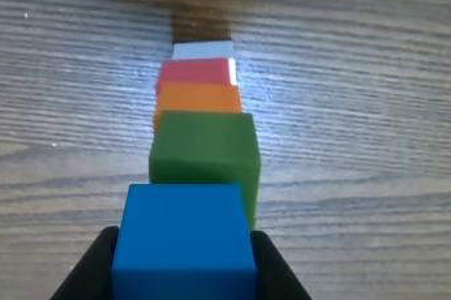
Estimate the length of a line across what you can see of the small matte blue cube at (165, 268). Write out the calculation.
Physical size ~ 2.6 cm
Endpoints: (112, 268), (254, 268)
Apparent size = 254 - 112 = 142 px
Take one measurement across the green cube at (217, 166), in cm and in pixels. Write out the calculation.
Physical size ~ 2.7 cm
Endpoints: (149, 159), (260, 171)
Apparent size = sqrt((260 - 149)**2 + (171 - 159)**2) = 112 px
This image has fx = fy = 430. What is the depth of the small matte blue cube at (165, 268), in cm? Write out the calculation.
Distance = focal length * physical size / apparent size = 430 * 2.6 / 142 = 7.9 cm
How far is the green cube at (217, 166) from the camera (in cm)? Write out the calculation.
Distance = focal length * physical size / apparent size = 430 * 2.7 / 112 = 10.4 cm
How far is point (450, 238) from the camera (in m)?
0.232
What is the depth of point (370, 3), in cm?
18.2
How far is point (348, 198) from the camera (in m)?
0.224
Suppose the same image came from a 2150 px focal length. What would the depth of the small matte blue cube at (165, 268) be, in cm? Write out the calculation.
Distance = focal length * physical size / apparent size = 2150 * 2.6 / 142 = 39.4 cm
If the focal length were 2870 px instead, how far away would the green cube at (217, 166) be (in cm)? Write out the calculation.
Distance = focal length * physical size / apparent size = 2870 * 2.7 / 112 = 69.2 cm
